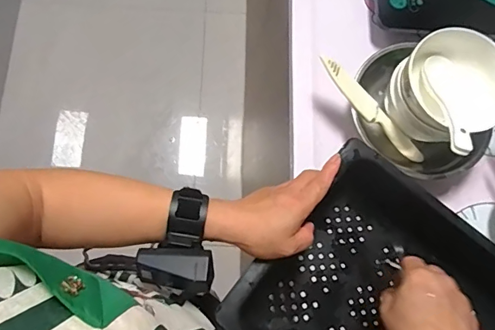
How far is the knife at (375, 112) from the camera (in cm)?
51.6
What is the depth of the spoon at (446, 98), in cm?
46.3
